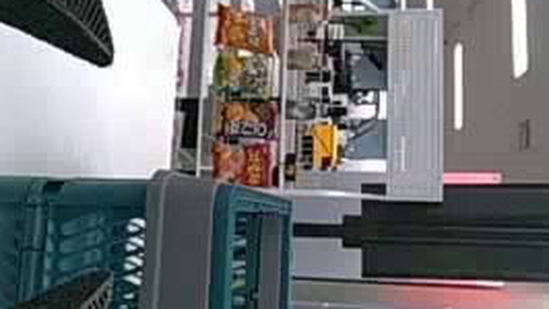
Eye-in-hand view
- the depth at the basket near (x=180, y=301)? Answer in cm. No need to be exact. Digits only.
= 29
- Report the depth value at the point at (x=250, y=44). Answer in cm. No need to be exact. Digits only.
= 167
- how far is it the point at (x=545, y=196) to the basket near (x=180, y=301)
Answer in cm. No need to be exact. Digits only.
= 159
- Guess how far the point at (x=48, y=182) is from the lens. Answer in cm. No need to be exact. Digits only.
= 32
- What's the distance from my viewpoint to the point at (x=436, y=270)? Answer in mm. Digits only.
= 1535
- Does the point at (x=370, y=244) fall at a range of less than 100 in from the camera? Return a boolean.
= true
